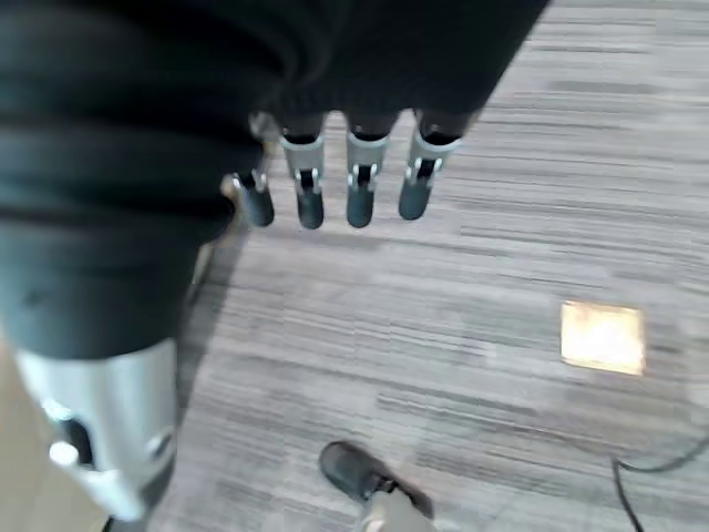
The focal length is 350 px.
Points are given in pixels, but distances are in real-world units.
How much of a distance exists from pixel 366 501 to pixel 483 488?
17.6cm

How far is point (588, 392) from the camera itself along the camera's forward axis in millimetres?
513

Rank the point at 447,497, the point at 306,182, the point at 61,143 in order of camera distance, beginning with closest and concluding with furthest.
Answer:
the point at 61,143 → the point at 306,182 → the point at 447,497

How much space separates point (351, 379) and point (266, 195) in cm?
46.6

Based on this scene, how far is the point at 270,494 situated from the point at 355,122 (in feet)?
1.92

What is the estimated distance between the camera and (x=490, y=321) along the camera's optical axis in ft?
1.86

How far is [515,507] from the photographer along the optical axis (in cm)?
48.7

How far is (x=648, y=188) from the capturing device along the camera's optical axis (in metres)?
0.59

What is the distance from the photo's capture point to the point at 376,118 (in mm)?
97

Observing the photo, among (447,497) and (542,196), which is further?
(542,196)

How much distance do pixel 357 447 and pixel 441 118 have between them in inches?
21.37

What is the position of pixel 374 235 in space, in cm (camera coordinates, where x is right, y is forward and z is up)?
(7.0, 65.4, 8.9)

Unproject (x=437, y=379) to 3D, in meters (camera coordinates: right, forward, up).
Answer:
(0.156, 0.552, -0.152)

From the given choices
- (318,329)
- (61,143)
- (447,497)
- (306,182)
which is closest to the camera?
(61,143)

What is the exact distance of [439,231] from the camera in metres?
0.63

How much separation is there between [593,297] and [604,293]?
18 millimetres

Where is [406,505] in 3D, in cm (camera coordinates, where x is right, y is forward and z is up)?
(8.5, 43.7, -27.8)

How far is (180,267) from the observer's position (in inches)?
2.72

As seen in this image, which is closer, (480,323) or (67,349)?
(67,349)

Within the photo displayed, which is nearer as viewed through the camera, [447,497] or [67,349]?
[67,349]

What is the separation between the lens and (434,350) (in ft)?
1.86

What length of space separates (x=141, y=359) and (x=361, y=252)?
23.07 inches

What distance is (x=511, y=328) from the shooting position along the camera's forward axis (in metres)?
0.56
